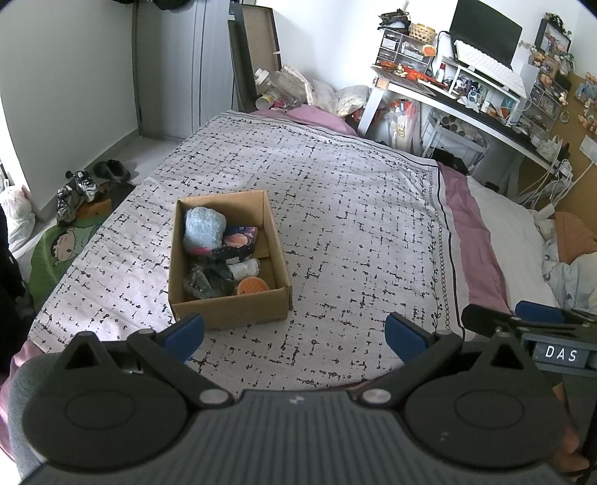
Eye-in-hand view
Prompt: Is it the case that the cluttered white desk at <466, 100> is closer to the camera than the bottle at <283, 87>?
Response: yep

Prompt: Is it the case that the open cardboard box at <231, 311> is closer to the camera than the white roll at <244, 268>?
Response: yep

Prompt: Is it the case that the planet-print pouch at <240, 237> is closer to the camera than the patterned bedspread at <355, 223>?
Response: yep

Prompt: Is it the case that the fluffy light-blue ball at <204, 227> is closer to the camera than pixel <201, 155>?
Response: yep

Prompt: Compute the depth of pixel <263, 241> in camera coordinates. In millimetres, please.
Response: 492 millimetres

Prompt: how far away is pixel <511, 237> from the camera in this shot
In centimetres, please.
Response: 66.2 centimetres

